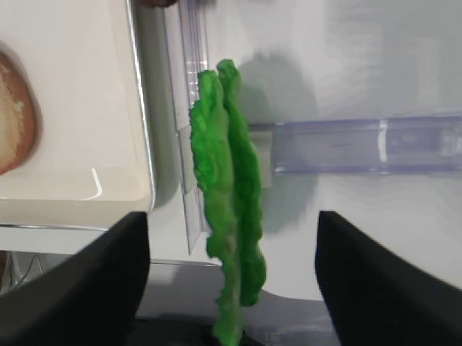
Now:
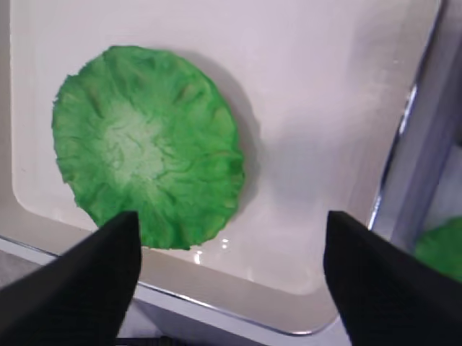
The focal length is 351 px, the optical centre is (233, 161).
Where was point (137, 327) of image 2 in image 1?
hidden
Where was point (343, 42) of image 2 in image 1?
out of view
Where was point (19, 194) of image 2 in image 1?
out of view
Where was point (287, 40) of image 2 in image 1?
out of view
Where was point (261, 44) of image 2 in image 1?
out of view
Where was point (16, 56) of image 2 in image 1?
out of view
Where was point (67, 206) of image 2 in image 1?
out of view
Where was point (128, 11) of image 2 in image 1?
out of view
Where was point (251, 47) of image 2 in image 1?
out of view
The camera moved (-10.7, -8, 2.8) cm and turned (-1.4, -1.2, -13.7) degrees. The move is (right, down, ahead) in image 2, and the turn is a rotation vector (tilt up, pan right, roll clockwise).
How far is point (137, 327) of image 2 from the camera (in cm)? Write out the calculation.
Match in image 1: hidden, so can't triangulate
Estimated depth ≈ 56.9 cm
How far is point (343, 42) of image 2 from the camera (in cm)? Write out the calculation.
Match in image 1: out of view, so can't triangulate
Estimated depth ≈ 18.0 cm
